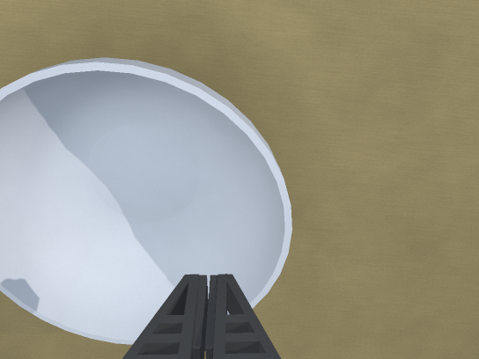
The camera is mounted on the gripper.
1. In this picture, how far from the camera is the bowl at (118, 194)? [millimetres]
Around 246 mm
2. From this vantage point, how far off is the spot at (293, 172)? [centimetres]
Around 24.2 cm
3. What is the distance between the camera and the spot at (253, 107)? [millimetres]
Around 224 mm
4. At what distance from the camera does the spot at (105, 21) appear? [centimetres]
Around 20.6 cm
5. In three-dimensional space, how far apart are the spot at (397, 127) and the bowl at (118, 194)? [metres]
Around 0.142 m
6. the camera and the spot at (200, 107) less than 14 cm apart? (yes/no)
No
